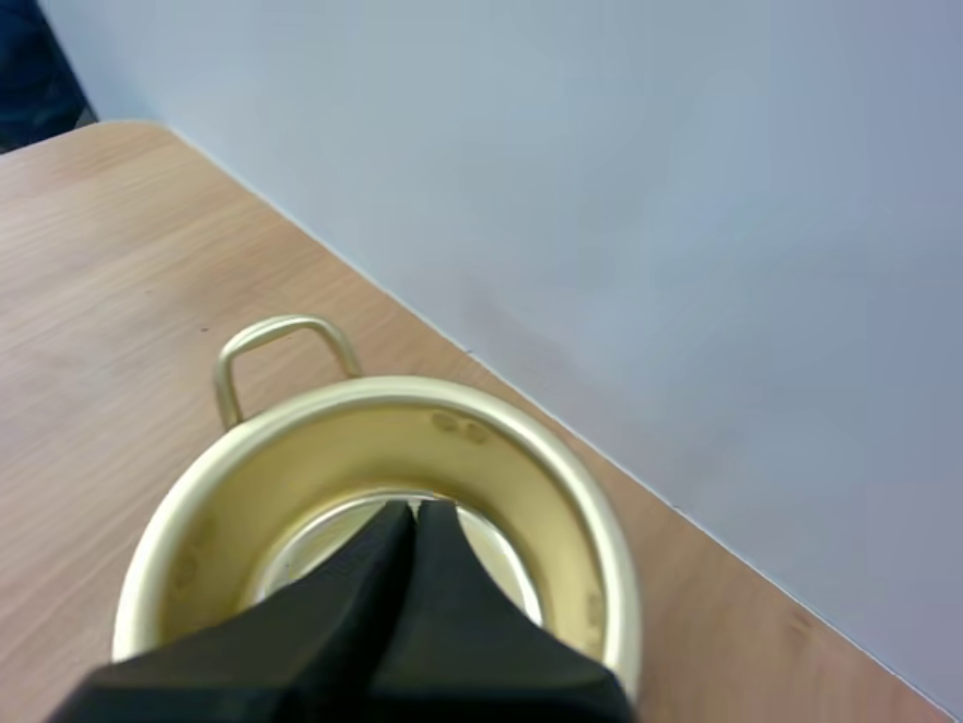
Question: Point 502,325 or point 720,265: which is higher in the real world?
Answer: point 720,265

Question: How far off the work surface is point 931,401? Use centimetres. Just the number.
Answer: 13.3

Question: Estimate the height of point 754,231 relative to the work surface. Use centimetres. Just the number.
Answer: 15.4

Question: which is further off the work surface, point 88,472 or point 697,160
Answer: point 697,160

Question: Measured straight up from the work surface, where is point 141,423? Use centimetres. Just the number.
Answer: 0.0

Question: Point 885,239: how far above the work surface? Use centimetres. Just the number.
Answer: 17.1

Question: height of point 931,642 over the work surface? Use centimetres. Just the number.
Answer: 3.5

